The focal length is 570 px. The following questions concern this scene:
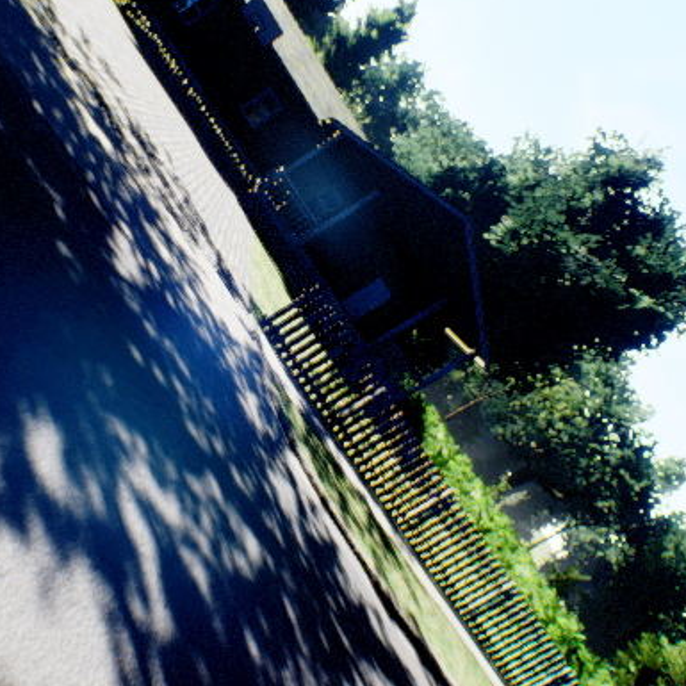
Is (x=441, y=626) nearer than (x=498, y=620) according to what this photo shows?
Yes

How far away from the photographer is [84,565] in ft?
9.11

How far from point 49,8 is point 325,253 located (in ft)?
58.9

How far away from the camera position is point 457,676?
890 centimetres

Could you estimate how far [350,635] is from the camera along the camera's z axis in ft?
19.2

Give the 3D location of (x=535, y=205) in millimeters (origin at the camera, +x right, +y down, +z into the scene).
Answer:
(10757, -7993, 33078)

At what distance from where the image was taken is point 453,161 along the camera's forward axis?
1570 inches

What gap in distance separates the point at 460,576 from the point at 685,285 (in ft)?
103

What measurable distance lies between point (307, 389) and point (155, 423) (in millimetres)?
7151

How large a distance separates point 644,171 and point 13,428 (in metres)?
43.5

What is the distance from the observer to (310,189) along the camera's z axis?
25.0 meters

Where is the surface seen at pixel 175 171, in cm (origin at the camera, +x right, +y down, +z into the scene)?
(-357, -364, 1138)

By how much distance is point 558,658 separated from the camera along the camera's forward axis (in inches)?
531

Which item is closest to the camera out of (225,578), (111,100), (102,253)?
(225,578)

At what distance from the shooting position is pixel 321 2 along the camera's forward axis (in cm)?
5101

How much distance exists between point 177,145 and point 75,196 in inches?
384

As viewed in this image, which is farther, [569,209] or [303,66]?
[569,209]

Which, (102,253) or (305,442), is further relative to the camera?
(305,442)

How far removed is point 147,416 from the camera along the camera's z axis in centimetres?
419

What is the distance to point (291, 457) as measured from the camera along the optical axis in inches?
290

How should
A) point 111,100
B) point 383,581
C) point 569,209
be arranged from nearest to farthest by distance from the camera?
point 383,581 < point 111,100 < point 569,209

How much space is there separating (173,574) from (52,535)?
1.00 metres

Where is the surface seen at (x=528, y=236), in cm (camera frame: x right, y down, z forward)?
(1030, -627, 3316)
